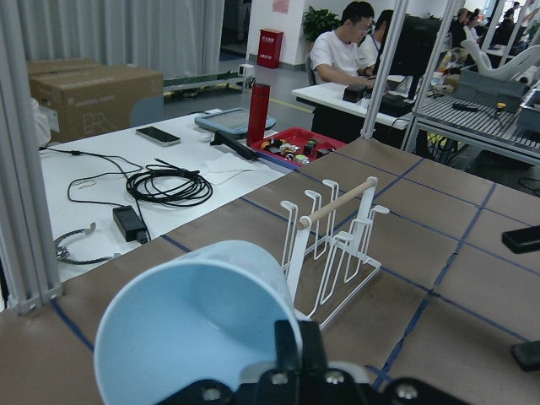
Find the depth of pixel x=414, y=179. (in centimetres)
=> 119.1 centimeters
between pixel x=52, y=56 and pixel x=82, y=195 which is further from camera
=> Pixel x=52, y=56
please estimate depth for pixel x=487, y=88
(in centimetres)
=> 216.9 centimeters
